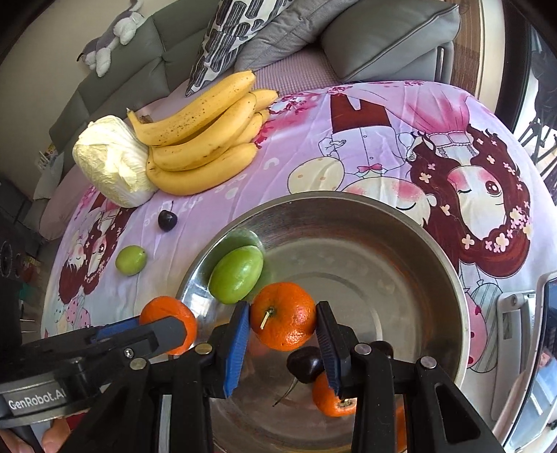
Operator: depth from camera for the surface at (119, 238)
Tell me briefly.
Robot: From the lens, the surface at (119, 238) is about 31.9 centimeters away.
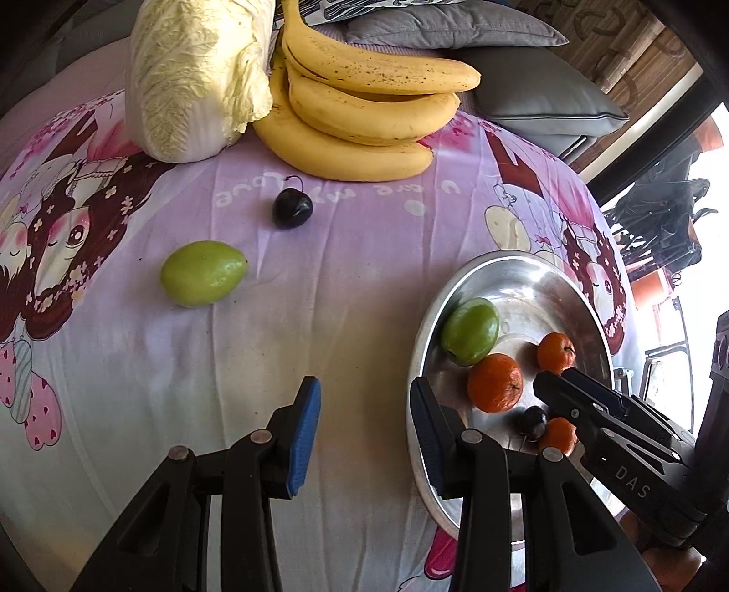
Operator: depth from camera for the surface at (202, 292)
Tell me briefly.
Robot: From the lens, the surface at (202, 292) is about 13.6 centimeters away.
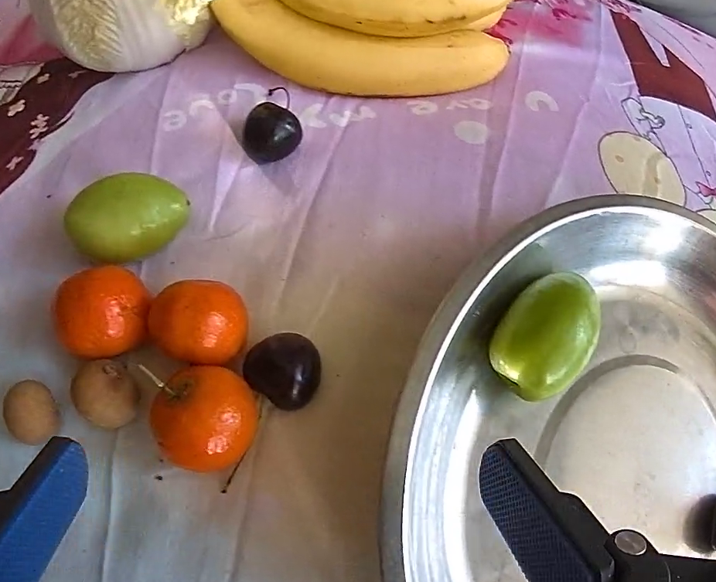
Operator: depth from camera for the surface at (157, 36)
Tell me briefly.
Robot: From the lens, the surface at (157, 36) is about 21.3 centimeters away.
